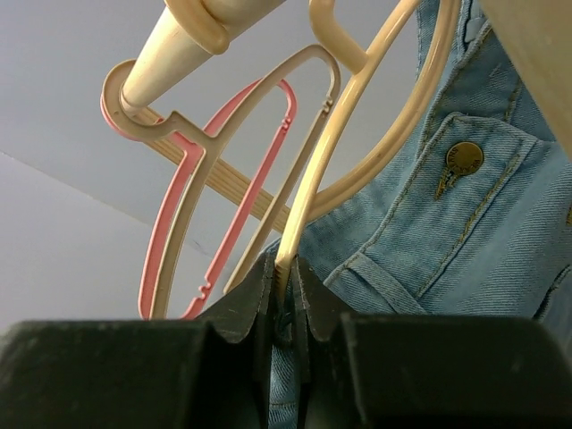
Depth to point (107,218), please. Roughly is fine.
98 centimetres.

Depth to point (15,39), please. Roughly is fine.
70 centimetres.

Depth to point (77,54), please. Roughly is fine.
71 centimetres.

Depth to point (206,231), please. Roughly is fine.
111 centimetres.

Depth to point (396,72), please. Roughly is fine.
70 centimetres.

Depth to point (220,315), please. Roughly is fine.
8 centimetres.

